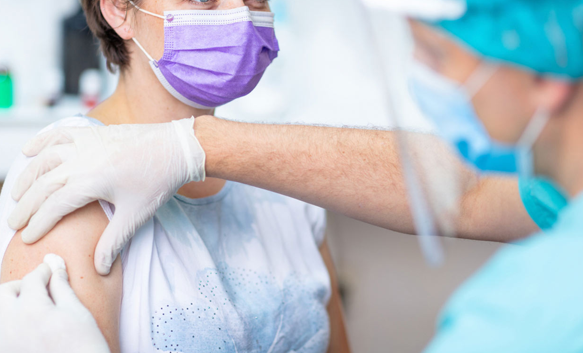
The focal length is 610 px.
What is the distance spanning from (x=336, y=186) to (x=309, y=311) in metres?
0.30

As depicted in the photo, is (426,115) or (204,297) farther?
(204,297)

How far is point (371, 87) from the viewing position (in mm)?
2870

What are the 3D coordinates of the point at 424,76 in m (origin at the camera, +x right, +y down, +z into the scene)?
(0.16, -0.12, 0.74)

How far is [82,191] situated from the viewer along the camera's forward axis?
1.04m

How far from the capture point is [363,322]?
2.88 meters

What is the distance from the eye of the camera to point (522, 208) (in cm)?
116

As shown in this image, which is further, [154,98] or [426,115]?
[154,98]

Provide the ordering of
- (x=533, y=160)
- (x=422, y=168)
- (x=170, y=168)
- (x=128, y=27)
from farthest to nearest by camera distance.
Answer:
(x=128, y=27), (x=170, y=168), (x=422, y=168), (x=533, y=160)

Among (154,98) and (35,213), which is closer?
(35,213)

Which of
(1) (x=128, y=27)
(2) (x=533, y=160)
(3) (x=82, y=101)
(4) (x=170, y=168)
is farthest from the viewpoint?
(3) (x=82, y=101)

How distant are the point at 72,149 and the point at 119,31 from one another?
1.12 feet

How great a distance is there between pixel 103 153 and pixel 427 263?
2.10 meters

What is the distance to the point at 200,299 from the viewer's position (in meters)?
1.17

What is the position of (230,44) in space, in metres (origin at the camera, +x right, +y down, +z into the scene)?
(-0.13, -0.27, 1.25)

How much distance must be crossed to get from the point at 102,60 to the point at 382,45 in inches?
79.4

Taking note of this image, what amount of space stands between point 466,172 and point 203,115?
0.57 metres

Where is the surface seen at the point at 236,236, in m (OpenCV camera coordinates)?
(-0.12, 0.13, 1.32)

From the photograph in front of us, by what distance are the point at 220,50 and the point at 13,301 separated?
0.62 meters

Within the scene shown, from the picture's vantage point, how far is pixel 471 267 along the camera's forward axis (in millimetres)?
2883

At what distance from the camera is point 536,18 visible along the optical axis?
0.63 m

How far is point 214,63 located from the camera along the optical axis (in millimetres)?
1248

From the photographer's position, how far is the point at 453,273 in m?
2.90
